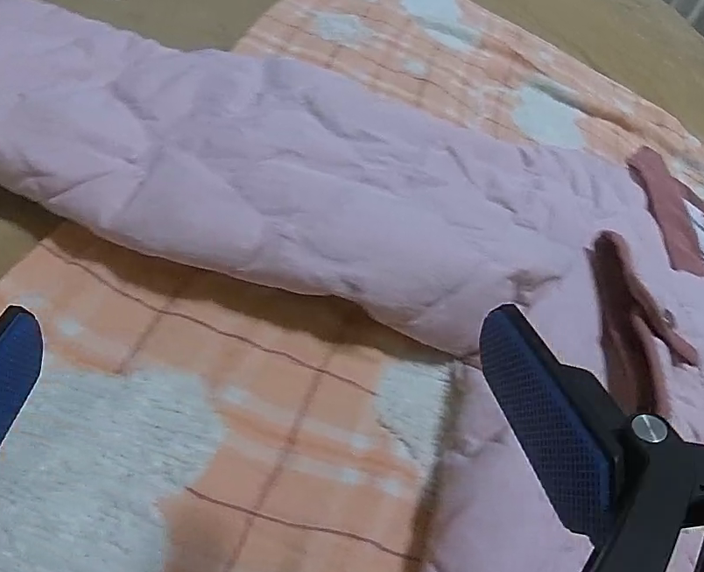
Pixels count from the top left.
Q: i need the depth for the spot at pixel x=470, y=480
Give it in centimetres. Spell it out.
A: Twenty-two centimetres.
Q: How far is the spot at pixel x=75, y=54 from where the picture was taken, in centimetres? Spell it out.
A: Twenty-seven centimetres.
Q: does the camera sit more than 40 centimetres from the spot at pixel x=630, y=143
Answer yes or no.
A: Yes.
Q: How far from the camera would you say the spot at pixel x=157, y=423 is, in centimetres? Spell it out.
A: Twenty-one centimetres.
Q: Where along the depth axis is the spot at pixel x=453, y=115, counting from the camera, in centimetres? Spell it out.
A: Forty-four centimetres.
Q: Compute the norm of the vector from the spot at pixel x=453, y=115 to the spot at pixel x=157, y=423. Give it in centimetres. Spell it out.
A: Thirty-five centimetres.
